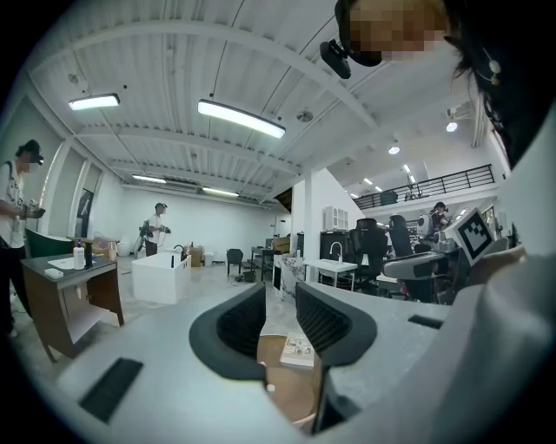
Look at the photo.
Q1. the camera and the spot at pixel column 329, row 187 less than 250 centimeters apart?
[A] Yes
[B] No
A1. B

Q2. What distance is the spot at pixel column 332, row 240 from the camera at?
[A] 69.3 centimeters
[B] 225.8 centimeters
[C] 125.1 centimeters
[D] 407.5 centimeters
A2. B

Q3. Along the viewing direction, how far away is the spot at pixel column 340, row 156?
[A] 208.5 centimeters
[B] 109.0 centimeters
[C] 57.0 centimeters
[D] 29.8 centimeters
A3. A

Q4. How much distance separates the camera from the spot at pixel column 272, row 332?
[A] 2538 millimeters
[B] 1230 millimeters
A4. B

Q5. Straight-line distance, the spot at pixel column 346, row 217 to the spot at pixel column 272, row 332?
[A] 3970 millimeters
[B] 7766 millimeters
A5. A

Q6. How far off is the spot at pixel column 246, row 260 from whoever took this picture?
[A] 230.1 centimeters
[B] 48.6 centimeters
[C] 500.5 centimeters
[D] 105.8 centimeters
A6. C

